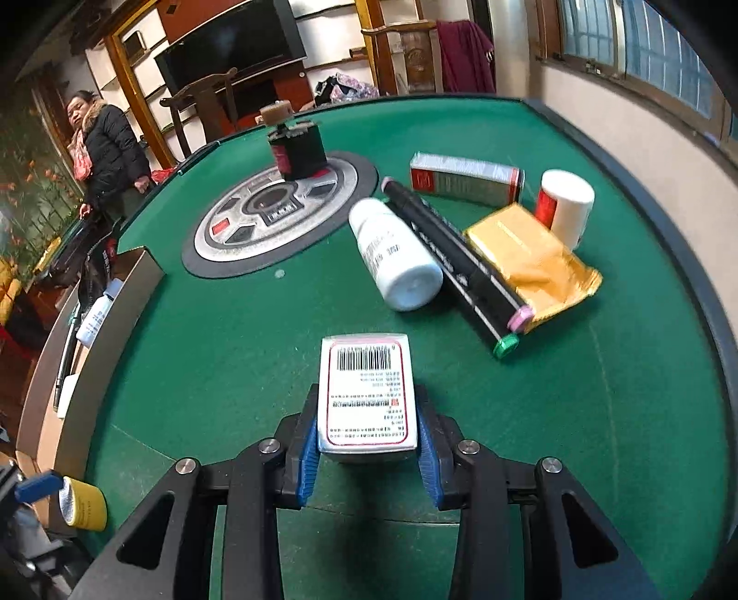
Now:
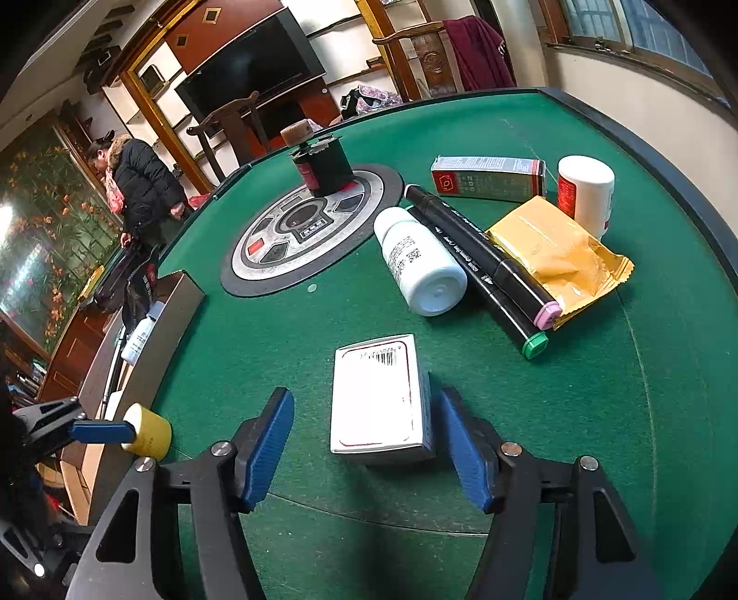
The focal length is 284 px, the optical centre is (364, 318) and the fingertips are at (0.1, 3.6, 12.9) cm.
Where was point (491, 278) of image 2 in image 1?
[466, 279]
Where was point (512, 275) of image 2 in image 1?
[489, 279]
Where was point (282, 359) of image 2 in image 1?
[248, 346]
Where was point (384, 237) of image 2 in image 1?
[360, 228]
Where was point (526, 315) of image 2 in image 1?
[498, 318]
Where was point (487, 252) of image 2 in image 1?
[465, 254]
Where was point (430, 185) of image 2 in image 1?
[406, 181]
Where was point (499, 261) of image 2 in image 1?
[477, 265]
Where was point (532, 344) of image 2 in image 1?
[504, 345]
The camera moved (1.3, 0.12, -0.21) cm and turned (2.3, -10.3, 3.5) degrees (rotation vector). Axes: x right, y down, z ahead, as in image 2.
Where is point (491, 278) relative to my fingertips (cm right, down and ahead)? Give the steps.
Match in image 1: (466, 279)
Lens distortion: too large to triangulate
Depth by eye ~ 13.4 cm
Right of the camera ~ 6.5 cm
Down from the camera ~ -2.1 cm
From the fingertips = (right, down, depth) - fingertips = (6.5, -2.1, 13.4) - (0.1, 3.6, 12.9) = (6.4, -5.7, 0.5) cm
Would closing now pinch that exact spot? no
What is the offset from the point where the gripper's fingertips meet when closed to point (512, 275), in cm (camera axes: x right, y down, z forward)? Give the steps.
Match in image 1: (489, 279)
Lens distortion: too large to triangulate
Depth by eye ~ 11.9 cm
Right of the camera ~ 6.9 cm
Down from the camera ~ -2.0 cm
From the fingertips = (right, down, depth) - fingertips = (6.9, -2.0, 11.9) - (0.1, 3.6, 12.9) = (6.8, -5.6, -1.0) cm
Would closing now pinch that exact spot? no
